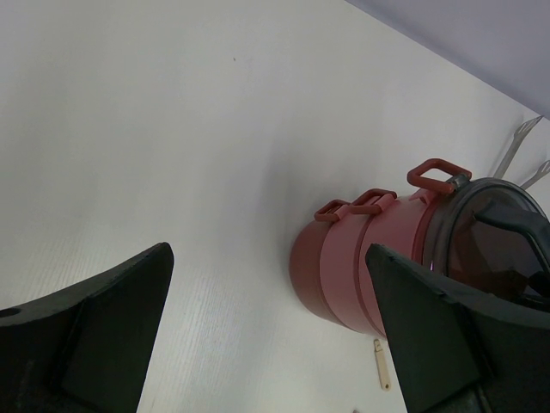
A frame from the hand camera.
From where this photo was taken, how far away is the spot at pixel [365, 124], in centimeters? Answer: Roughly 52.5 cm.
Which has the larger distance to the camera, the spot at pixel [190, 42] or the spot at pixel [391, 16]? Answer: The spot at pixel [391, 16].
Depth reading at the spot at pixel [211, 380], in centimeters? Answer: Roughly 39.2 cm.
Is the spot at pixel [384, 101] more remote from the camera than the spot at pixel [119, 344]? Return a boolean. Answer: True
